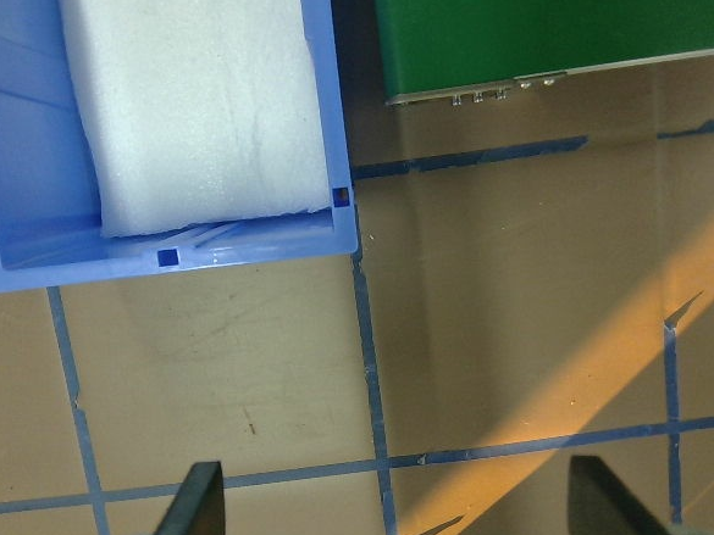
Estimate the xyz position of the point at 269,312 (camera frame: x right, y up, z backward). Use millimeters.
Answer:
(-68, -35, -438)

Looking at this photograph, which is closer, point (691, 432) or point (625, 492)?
point (625, 492)

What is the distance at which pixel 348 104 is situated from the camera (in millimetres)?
414

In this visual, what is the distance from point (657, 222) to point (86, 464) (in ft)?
1.604

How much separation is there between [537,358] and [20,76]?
0.406 metres

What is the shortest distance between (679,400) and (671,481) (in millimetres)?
71

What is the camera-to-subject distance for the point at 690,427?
462 millimetres

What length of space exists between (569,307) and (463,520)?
0.197 metres

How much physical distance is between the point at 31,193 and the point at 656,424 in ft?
1.583

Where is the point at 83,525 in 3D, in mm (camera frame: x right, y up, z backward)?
(-226, -214, -461)

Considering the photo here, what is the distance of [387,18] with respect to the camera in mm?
347

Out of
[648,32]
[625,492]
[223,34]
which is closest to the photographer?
[625,492]

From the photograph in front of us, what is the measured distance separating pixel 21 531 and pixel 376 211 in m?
0.394

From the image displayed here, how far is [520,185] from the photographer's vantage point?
0.428m

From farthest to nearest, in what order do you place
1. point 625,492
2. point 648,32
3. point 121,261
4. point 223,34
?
point 223,34 > point 648,32 > point 121,261 > point 625,492

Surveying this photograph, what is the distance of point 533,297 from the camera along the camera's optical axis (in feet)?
1.449

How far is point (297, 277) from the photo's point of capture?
0.434 m

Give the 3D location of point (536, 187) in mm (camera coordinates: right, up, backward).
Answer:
(135, 61, -428)

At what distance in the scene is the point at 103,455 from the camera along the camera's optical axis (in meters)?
0.452

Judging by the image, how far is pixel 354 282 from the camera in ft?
1.430

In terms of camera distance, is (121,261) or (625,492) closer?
(625,492)

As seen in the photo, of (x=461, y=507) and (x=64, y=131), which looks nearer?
(x=64, y=131)

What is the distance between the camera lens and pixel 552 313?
44.4cm
